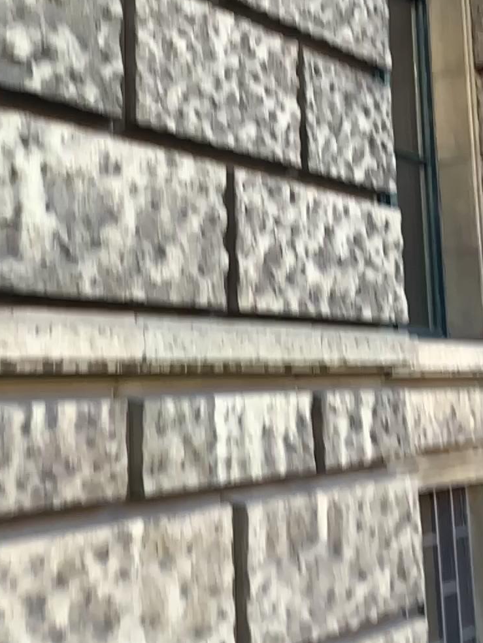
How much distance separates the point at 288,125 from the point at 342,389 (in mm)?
962

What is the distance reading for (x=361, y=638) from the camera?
3690mm

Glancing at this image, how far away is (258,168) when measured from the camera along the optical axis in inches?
132

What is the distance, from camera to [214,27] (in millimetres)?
3216

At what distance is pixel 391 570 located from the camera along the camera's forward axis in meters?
3.86

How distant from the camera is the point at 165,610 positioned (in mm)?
2886

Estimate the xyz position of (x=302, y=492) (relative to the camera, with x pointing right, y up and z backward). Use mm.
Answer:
(199, -549, -3461)

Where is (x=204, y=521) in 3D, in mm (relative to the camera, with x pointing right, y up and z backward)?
(-104, -564, -3042)

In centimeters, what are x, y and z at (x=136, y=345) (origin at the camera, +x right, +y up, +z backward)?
(-28, -6, -281)

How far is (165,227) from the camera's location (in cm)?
295

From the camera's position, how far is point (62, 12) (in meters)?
2.67

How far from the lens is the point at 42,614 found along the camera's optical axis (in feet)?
8.26

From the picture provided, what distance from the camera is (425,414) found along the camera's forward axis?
4899mm
